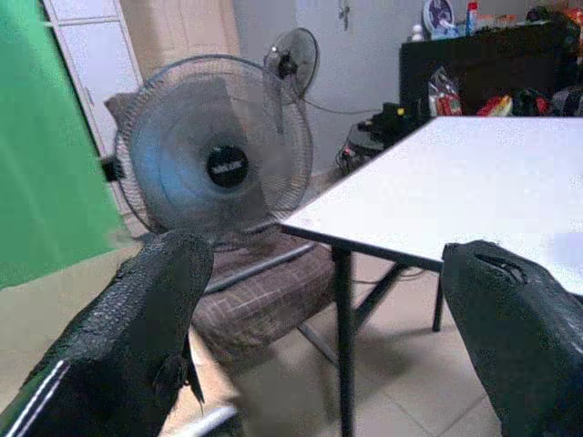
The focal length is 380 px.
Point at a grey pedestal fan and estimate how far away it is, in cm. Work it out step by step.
Position in the image: (215, 155)
Endpoints: (123, 123), (308, 177)
Size in pixels = √((308 − 123)² + (177 − 123)²) = 193 px
True size ≈ 42.1 cm
Depth = focal length × true size / size in pixels = 380 × 42.1 / 193 = 82.9 cm
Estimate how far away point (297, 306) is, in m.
0.882
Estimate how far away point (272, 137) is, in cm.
83.1
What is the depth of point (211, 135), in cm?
77.0
